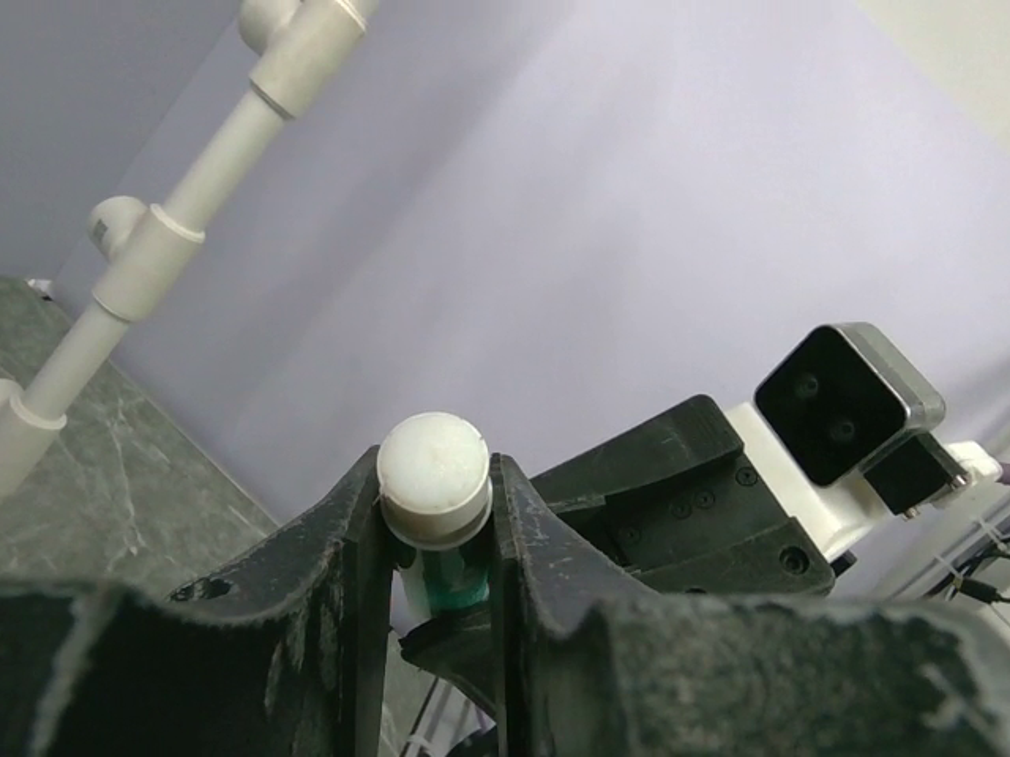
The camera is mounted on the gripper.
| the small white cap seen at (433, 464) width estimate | 2 cm |
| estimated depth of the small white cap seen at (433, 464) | 12 cm |
